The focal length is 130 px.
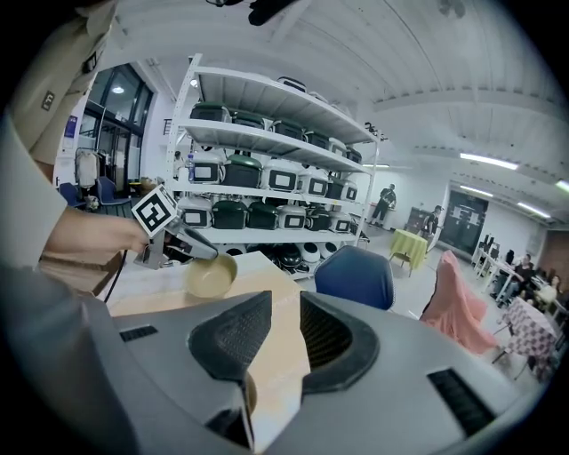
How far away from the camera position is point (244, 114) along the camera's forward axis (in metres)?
0.944

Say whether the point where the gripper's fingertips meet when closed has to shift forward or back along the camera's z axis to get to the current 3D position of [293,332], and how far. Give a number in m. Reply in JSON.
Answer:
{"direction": "forward", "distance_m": 0.165}

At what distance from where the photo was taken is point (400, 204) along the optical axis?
149.19 inches

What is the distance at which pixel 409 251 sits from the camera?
1.728 metres

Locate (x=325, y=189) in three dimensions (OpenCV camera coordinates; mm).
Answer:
(387, -368, 1285)

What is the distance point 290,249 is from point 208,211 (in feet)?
3.042

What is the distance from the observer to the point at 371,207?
4605 millimetres

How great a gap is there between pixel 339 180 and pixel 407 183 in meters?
4.186

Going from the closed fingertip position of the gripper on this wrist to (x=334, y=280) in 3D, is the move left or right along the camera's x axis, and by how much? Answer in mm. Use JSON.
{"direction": "right", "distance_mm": 272}

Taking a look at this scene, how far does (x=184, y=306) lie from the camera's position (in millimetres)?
271

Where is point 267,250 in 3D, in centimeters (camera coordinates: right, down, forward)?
(-21.7, 26.0, 144.3)

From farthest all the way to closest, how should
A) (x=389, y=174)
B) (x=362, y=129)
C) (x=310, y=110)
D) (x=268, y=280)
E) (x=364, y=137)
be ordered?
(x=389, y=174)
(x=364, y=137)
(x=362, y=129)
(x=310, y=110)
(x=268, y=280)

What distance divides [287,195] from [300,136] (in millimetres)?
594

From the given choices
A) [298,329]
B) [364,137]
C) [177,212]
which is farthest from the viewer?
[364,137]

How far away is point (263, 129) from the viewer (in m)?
1.059

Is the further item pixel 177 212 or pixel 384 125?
pixel 384 125

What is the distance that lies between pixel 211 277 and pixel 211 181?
3.083 feet

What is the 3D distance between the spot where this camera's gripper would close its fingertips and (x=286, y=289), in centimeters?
34.9

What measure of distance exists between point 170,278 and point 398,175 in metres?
5.863

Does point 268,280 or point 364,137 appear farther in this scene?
point 364,137

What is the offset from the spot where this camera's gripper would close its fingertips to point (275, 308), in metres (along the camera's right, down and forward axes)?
(-0.026, 0.175, 0.230)

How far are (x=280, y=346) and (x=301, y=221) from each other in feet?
4.239

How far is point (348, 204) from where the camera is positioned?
1.392 meters

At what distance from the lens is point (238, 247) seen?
1358 millimetres

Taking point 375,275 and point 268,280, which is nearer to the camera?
point 268,280

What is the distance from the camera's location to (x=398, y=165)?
372.0 cm

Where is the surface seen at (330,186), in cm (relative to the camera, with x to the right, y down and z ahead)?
(45.5, -42.5, 134.2)
